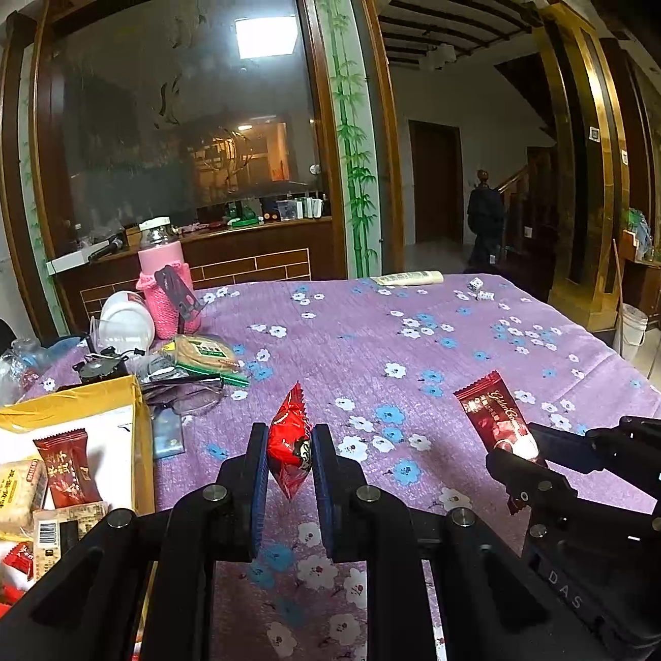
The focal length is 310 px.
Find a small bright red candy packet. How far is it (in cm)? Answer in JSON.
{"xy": [290, 448], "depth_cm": 10.4}
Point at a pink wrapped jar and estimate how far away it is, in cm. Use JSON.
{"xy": [156, 307], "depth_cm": 43.5}
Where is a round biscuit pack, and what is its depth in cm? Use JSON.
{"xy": [204, 351], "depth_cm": 35.5}
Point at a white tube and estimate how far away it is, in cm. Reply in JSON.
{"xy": [407, 278], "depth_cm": 56.9}
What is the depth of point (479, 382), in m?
0.17
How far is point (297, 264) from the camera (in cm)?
115.5
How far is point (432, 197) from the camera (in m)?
3.88
